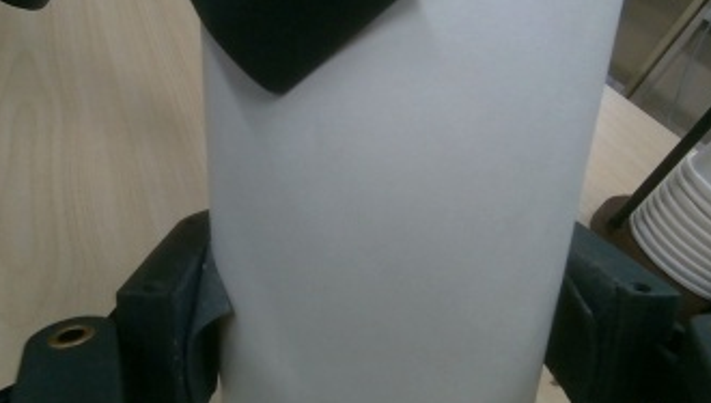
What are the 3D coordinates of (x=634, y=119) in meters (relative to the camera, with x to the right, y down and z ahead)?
(0.266, -0.078, 0.461)

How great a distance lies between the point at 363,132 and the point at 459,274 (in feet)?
0.075

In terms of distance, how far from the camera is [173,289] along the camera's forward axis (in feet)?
0.208

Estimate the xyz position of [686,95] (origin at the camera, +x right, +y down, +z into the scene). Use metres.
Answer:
(1.021, -0.327, 1.500)

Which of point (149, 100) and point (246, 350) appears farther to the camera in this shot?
point (149, 100)

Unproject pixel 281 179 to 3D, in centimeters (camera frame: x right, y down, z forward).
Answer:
(-1.0, -0.3, 6.1)

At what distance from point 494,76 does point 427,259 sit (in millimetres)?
24

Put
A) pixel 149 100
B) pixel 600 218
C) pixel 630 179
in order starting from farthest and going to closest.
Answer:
pixel 630 179 > pixel 600 218 > pixel 149 100

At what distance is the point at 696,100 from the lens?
1.480 meters

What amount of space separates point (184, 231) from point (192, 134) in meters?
0.171

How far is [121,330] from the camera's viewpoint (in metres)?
0.063

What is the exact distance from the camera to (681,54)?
58.84 inches

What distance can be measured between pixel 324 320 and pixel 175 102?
224mm

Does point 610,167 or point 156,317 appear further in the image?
point 610,167

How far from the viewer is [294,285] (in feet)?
0.211

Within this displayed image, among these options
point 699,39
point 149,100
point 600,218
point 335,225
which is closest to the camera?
point 335,225

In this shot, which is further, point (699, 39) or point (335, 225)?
point (699, 39)

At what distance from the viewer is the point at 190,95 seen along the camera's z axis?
10.36 inches

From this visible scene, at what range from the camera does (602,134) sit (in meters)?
0.409

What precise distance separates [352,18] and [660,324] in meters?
0.062

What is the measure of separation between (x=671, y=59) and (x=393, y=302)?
1.821m

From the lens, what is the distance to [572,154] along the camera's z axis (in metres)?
0.064

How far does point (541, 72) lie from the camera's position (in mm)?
57
